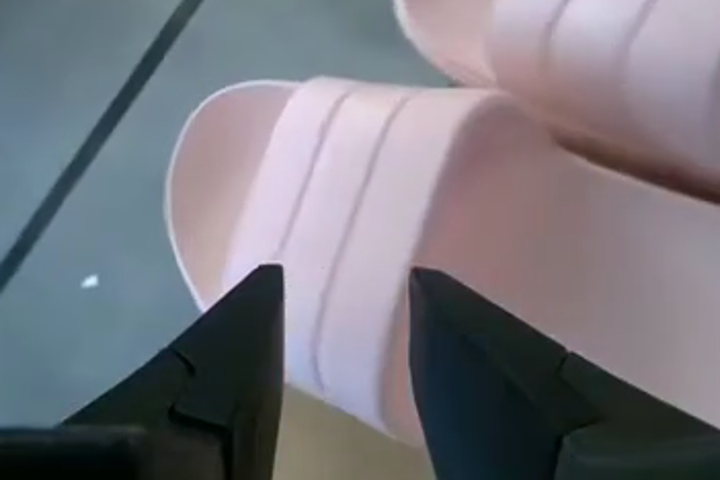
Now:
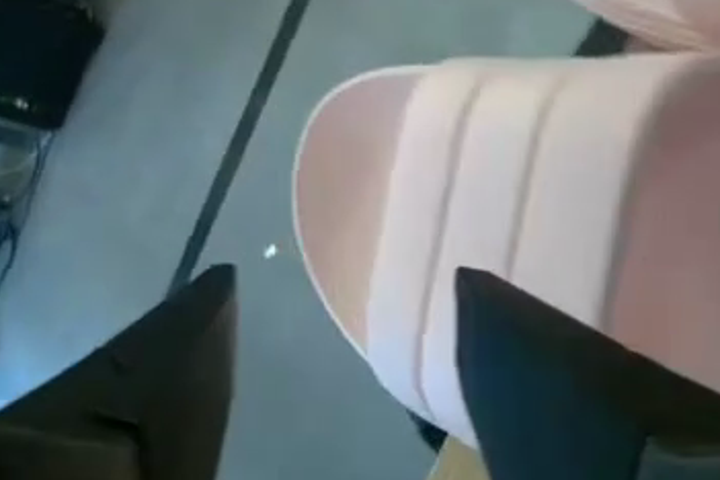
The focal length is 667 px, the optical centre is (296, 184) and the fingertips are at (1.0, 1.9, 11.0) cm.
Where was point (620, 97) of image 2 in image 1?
[450, 117]
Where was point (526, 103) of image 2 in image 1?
[377, 113]
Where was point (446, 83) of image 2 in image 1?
[323, 91]
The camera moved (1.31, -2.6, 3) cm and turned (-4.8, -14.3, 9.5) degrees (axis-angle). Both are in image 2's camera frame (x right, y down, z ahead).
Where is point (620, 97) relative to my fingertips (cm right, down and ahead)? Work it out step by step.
Match in image 1: (450, 117)
Lens distortion: small
Without the rotation = (450, 117) rotated by (4.8, 14.3, -9.5) degrees = (623, 9)
Parallax in y = 9 − 97 = -88 px
Pixels from centre = 9 − 184 = -175 px
Depth = (focal length × move down − pixels from centre × move ahead) / parallax = (667 × (-2.6) − (-175) × 3) / (-88) = (-1734.2 − (-525)) / (-88) = -1209.2 / (-88) = 13.7 cm
Right of the camera = (x − centre x) × depth / focal length = (620 − 296) × 13.7 / 667 = 6.7 cm
Down from the camera = (y − centre y) × depth / focal length = (97 − 184) × 13.7 / 667 = -1.8 cm
Offset = (right, down, depth) − fingertips = (6.7, -1.8, 13.7) − (1.0, 1.9, 11.0) = (5.7, -3.7, 2.7) cm
Between the fingers? no
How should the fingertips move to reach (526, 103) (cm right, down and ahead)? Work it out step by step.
Match in image 1: (377, 113)
Lens distortion: small
Without the rotation = (377, 113) rotated by (4.8, 14.3, -9.5) degrees = (538, 22)
Parallax in y = 22 − 103 = -81 px
Pixels from centre = 22 − 184 = -162 px
Depth = (focal length × move down − pixels from centre × move ahead) / parallax = (667 × (-2.6) − (-162) × 3) / (-81) = (-1734.2 − (-486)) / (-81) = -1248.2 / (-81) = 15.4 cm
Right of the camera = (x − centre x) × depth / focal length = (526 − 296) × 15.4 / 667 = 5.3 cm
Down from the camera = (y − centre y) × depth / focal length = (103 − 184) × 15.4 / 667 = -1.9 cm
Offset = (right, down, depth) − fingertips = (5.3, -1.9, 15.4) − (1.0, 1.9, 11.0) = (4.3, -3.8, 4.4) cm
Between the fingers? no
